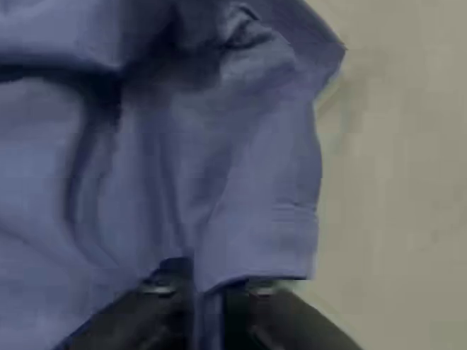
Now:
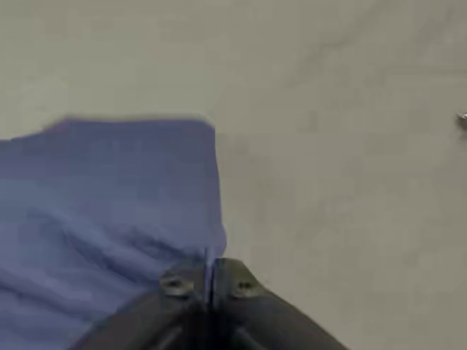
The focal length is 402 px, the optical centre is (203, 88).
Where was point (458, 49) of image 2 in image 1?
out of view
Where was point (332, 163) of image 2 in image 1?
[352, 5]
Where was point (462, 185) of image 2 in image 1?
out of view
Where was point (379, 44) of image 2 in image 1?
out of view
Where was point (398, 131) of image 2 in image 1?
out of view
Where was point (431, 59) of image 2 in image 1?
out of view
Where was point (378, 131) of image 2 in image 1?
out of view
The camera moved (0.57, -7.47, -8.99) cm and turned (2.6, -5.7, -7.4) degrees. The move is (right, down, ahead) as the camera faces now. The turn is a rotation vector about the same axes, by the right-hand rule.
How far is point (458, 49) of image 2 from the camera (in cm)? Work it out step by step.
Same point in image 1: out of view, so can't triangulate
Depth by eye ≈ 34.6 cm
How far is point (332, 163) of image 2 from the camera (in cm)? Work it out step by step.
Same point in image 1: (352, 5)
Lens distortion: too large to triangulate
Depth by eye ≈ 27.0 cm
